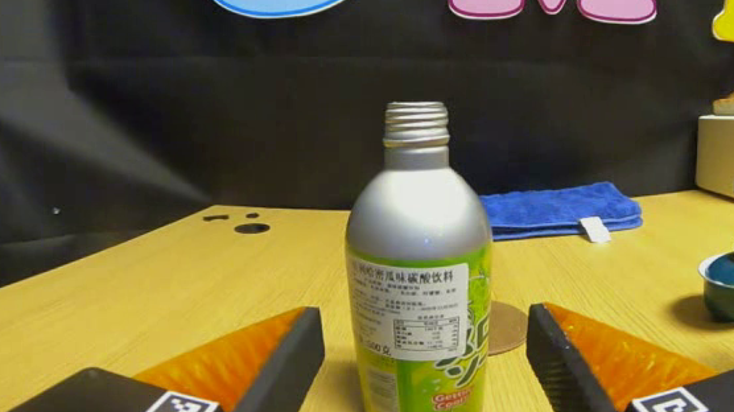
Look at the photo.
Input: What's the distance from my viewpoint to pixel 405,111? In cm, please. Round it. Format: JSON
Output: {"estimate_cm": 17}
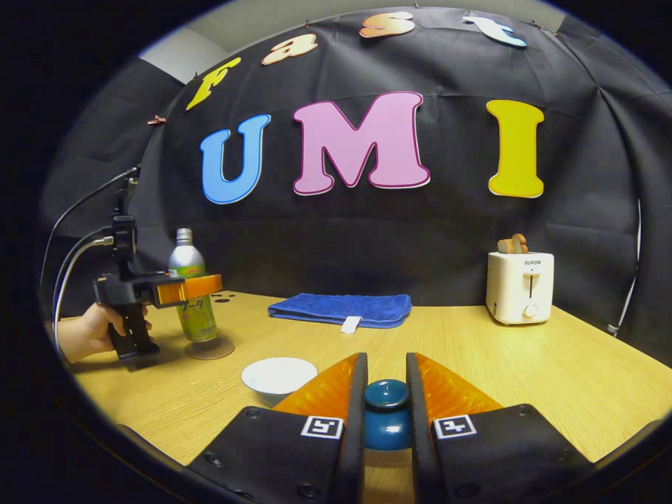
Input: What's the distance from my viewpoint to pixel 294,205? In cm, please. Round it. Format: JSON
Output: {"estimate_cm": 72}
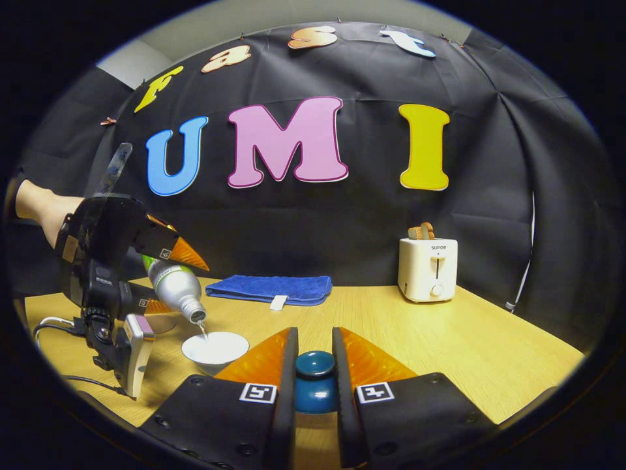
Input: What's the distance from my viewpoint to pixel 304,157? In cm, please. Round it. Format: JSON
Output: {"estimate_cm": 60}
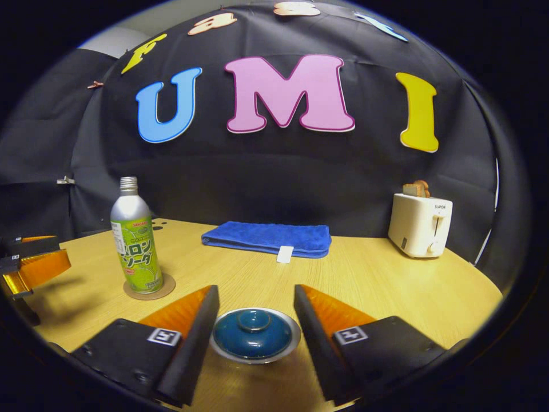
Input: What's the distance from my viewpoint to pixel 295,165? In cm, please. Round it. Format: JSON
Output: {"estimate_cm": 56}
